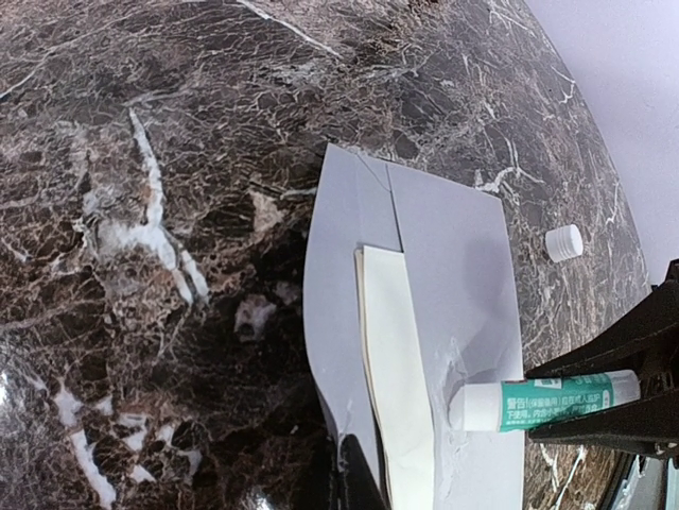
distance camera point (153, 36)
11.6 centimetres from the camera.
Find which of point (562, 411) and point (28, 377) lies farther from the camera.
It's point (562, 411).
Compute the depth of point (394, 177) in camera coordinates.
16.2 centimetres or so.
Please verify whether the lens is less than 27 centimetres from point (314, 228).
Yep
Looking at this photo, what's the depth of point (154, 226)?
Roughly 10.5 centimetres from the viewpoint.
Has point (121, 233) got more than 20 centimetres of space between it and the camera?
Nope
